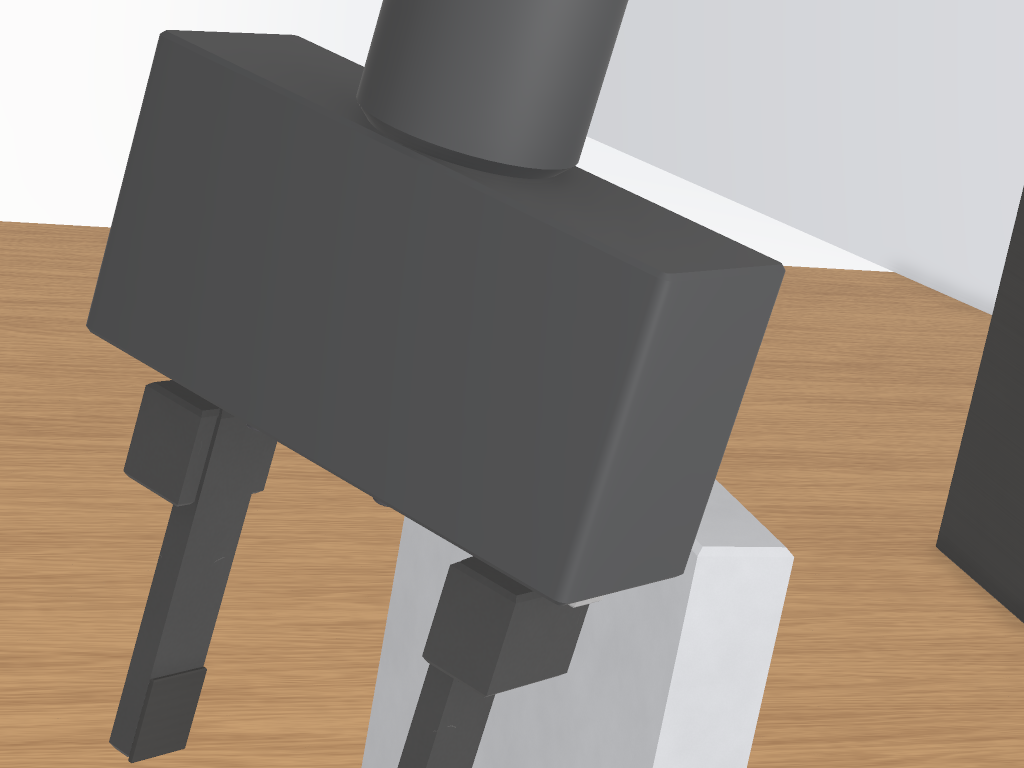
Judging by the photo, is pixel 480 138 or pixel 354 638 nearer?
pixel 480 138

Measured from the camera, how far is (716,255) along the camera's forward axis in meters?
0.472

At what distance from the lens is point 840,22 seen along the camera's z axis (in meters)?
5.290

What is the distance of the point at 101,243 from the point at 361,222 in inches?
162.07

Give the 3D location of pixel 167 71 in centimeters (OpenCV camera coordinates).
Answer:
(-6.7, -6.1, 51.3)

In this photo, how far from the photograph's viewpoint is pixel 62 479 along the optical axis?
354.4 cm

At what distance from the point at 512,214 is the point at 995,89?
467.4cm

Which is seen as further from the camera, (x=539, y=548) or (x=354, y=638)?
(x=354, y=638)

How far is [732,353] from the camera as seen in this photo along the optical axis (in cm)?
47.7

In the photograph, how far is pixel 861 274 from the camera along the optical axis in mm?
5189

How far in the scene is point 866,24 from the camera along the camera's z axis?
524.0cm

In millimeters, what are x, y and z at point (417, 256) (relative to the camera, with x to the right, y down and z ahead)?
(-17, -23, 480)

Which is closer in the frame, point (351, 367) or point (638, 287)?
point (638, 287)

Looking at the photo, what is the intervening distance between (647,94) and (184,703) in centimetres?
521.9

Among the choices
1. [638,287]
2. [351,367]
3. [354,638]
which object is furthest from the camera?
[354,638]

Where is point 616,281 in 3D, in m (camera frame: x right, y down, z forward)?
(0.018, -0.018, 0.454)

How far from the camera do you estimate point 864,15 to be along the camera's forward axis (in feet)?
17.197

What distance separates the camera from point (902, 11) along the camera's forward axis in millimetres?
5169

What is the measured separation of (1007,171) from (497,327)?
15.287 ft

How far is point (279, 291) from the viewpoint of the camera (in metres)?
0.500

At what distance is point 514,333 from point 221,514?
0.102m

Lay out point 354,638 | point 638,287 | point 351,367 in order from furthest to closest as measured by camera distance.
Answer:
point 354,638
point 351,367
point 638,287

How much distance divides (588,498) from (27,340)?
11.957 ft
